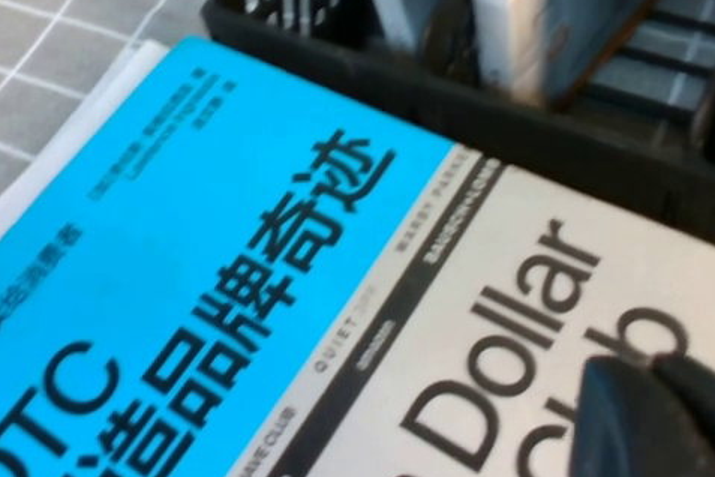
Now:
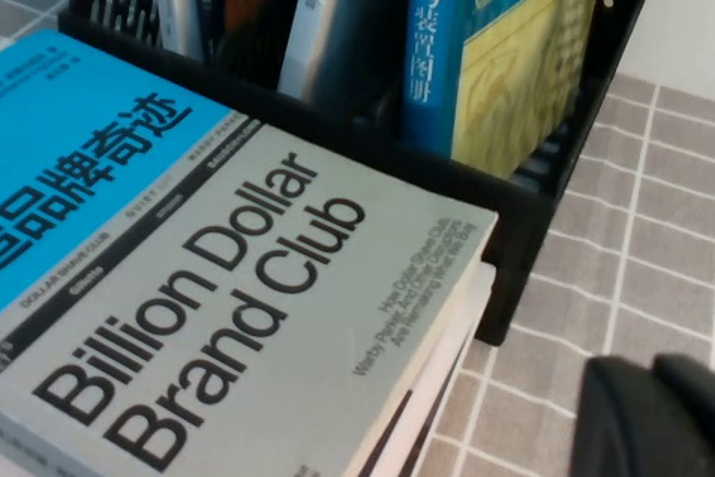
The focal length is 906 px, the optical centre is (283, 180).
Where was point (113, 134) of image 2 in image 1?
[288, 215]
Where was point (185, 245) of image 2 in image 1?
[404, 422]
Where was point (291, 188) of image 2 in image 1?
[559, 292]
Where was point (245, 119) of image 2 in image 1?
[475, 160]
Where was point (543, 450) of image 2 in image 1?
out of view
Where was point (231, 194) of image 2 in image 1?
[466, 313]
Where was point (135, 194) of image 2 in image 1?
[326, 326]
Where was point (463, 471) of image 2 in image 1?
out of view
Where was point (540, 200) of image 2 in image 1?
out of view
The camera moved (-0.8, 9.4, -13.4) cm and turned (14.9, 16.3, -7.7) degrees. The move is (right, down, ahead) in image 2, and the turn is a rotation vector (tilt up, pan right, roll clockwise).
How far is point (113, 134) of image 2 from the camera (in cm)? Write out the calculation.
In image 1: (288, 215)
Lens distortion: small
With the camera's turn undone = (288, 215) rotated by (-14.9, -16.3, 7.7) degrees = (-6, 449)
Disparity in y = 449 - 134 = 315 px
Pixels from centre = 449 - 180 = 269 px
Depth = (focal length * move down - pixels from centre * move ahead) / disparity = (906 * 9.4 - 269 * (-13.4)) / 315 = (8516.4 - (-3604.6)) / 315 = 12121 / 315 = 38.5 cm
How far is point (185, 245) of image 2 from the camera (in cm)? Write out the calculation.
In image 1: (404, 422)
Lens distortion: small
With the camera's turn undone = (404, 422) rotated by (-14.9, -16.3, 7.7) degrees = (87, 702)
Disparity in y = 702 - 245 = 457 px
Pixels from centre = 702 - 180 = 522 px
Depth = (focal length * move down - pixels from centre * move ahead) / disparity = (906 * 9.4 - 522 * (-13.4)) / 457 = (8516.4 - (-6994.8)) / 457 = 15511.2 / 457 = 33.9 cm
